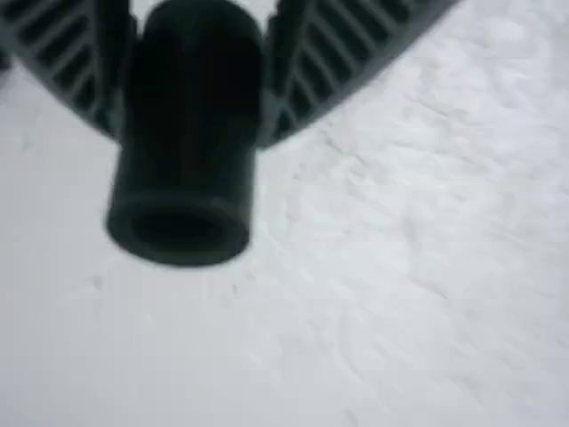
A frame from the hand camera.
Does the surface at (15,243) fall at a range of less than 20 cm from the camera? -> no
